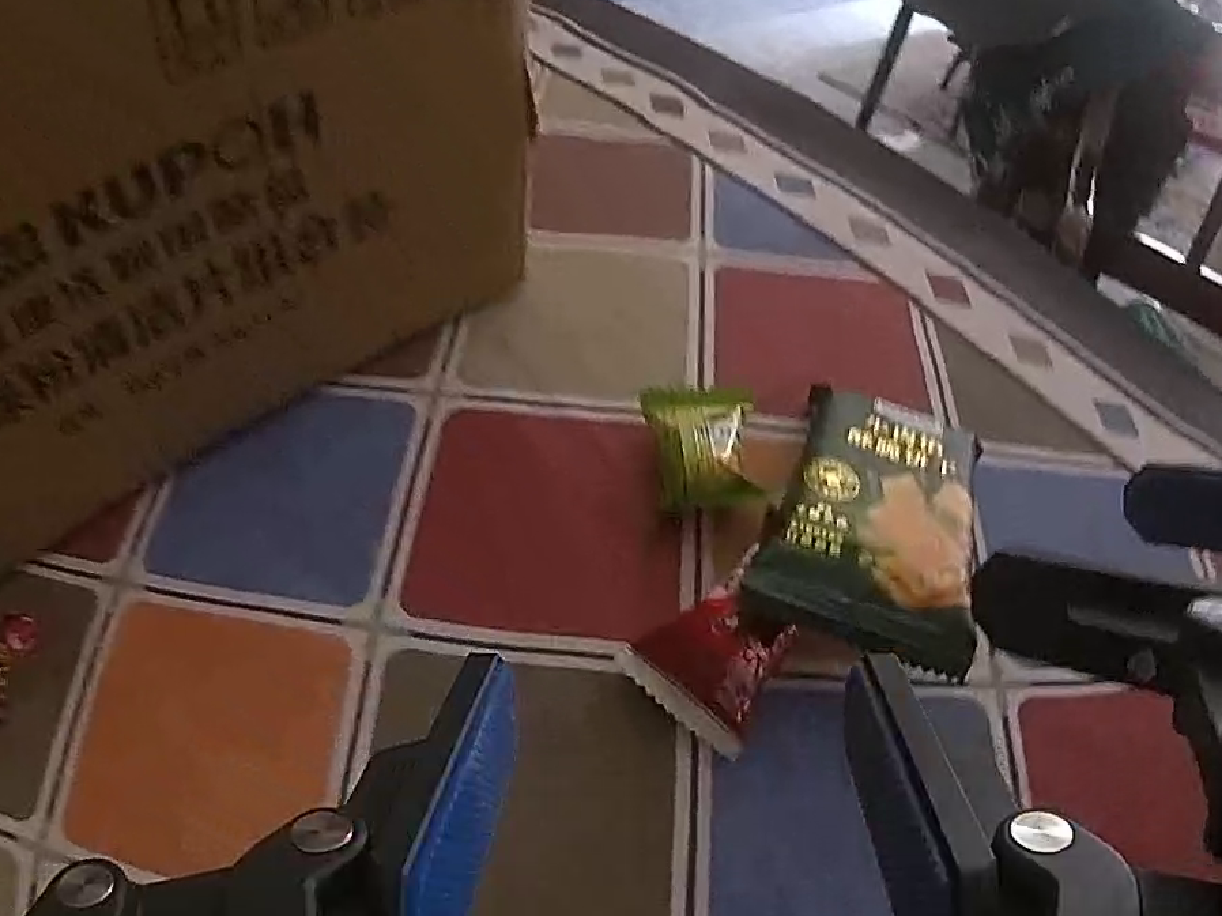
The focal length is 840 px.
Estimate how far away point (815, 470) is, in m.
0.198
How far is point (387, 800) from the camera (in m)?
0.082
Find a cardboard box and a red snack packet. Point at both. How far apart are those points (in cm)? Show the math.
Cardboard box: at (149, 140), depth ≈ 13.8 cm
Red snack packet: at (708, 663), depth ≈ 17.5 cm
Gap across the image ≈ 15.9 cm
Depth gap = 17.5 − 13.8 = 3.7 cm
Total distance = √(gap across the image² + depth gap²) = √(15.9² + 3.7²) = 16.3 cm
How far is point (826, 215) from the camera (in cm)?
30.4
